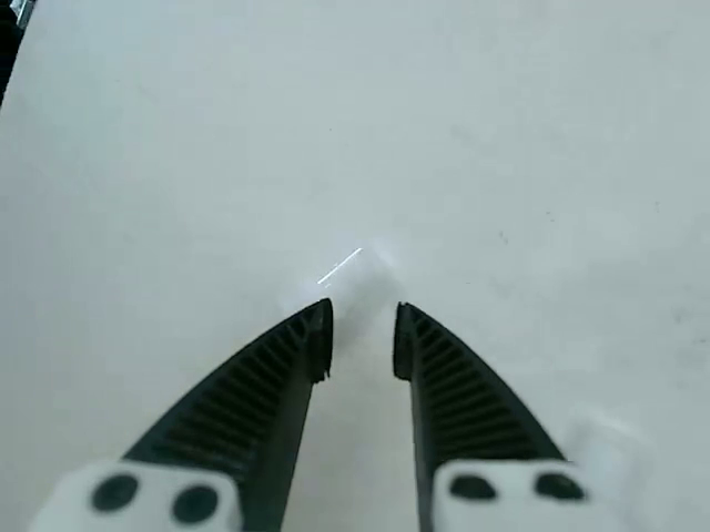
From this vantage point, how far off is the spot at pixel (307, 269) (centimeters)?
21.6 cm
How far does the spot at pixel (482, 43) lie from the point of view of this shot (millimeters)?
184 mm
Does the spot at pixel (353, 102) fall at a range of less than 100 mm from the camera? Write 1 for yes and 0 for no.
0
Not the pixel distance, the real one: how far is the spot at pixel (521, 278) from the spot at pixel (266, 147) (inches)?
4.7 in
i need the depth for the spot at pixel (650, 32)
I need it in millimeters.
163 mm
